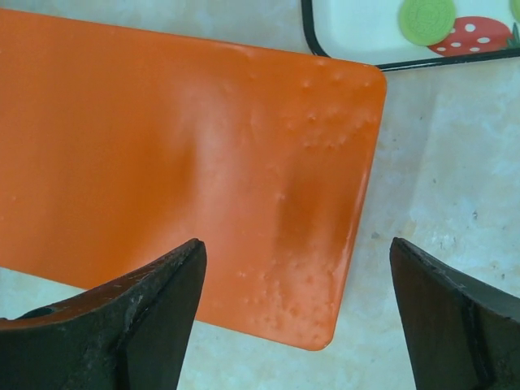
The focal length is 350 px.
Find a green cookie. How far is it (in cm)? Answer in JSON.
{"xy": [425, 15], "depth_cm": 28.7}
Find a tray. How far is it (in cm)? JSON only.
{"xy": [351, 26], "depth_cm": 29.9}
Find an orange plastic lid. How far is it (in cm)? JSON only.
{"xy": [153, 138], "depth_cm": 25.2}
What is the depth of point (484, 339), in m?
0.07
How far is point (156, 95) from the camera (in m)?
0.25
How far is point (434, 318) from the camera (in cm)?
10.0
